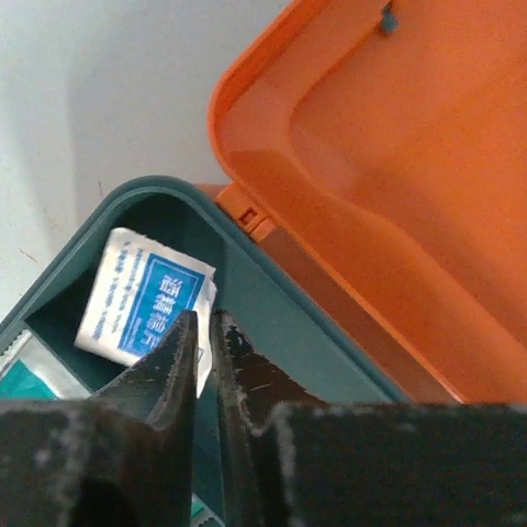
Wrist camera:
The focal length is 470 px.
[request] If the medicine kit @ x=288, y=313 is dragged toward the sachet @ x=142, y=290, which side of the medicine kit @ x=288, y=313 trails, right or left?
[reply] right
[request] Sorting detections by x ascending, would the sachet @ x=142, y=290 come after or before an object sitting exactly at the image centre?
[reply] before
